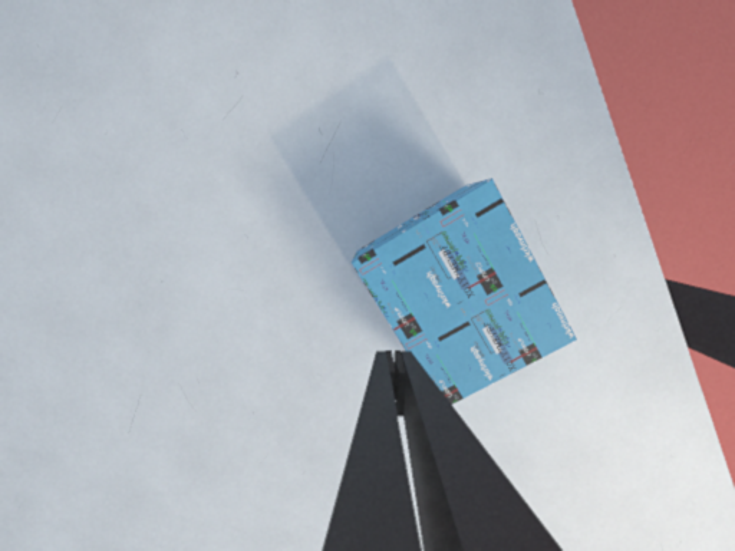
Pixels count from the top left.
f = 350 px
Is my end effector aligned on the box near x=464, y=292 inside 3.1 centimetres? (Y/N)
N
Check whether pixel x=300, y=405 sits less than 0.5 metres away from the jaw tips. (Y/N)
Y
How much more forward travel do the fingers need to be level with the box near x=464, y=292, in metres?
0.103
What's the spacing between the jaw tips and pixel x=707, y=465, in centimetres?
38.1
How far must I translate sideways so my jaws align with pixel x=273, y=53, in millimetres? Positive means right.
-78
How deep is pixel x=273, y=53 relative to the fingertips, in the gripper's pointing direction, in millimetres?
178
